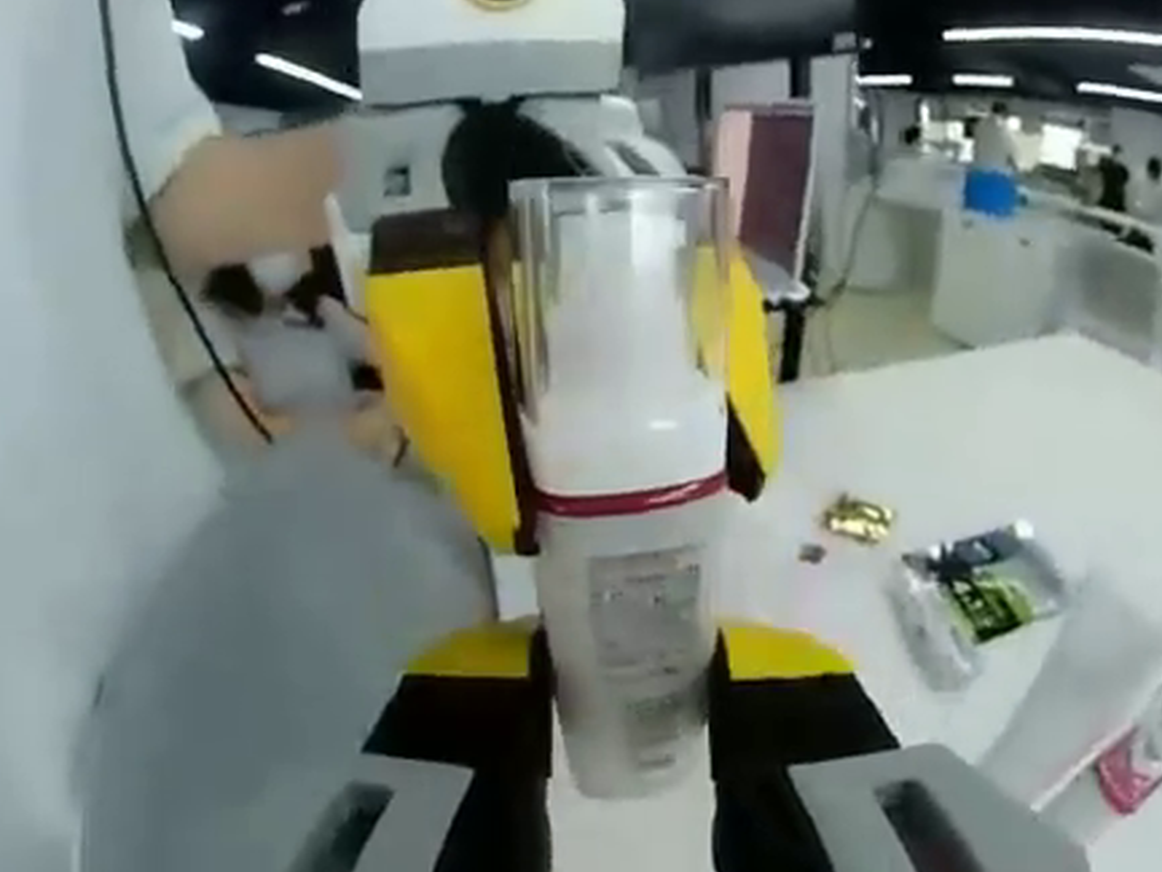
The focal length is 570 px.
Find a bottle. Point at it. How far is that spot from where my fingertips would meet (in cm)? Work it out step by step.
Where the fingertips would meet: pixel (681, 606), depth: about 12.8 cm
Bottle: pixel (623, 256), depth: about 6.8 cm
Ahead = object depth - fingertip depth = 6.8 - 12.8 = -6.0 cm
Right of the fingertips: about -1.3 cm
Down from the fingertips: about -7.0 cm
Straight-line distance = sqrt(ahead^2 + right^2 + down^2) = sqrt((-6.0)^2 + (-1.3)^2 + (-7.0)^2) = 9.3 cm
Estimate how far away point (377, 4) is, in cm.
11.7
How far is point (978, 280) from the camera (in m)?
2.530
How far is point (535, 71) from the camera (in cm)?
14.3
